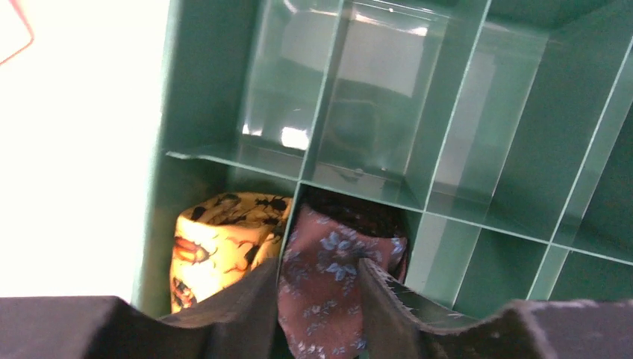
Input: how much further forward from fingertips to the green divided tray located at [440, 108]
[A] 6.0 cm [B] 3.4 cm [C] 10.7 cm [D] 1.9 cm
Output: [A] 6.0 cm
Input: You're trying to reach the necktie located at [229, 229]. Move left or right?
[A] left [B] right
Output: [A] left
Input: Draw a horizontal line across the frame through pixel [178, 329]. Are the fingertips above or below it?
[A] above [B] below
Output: [A] above
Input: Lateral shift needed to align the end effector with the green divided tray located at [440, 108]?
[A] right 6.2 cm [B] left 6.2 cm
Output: [A] right 6.2 cm
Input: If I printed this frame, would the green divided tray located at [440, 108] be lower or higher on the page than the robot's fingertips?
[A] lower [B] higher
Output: [B] higher
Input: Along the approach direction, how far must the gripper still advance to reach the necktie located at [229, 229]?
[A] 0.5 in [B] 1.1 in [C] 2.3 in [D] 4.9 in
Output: [A] 0.5 in
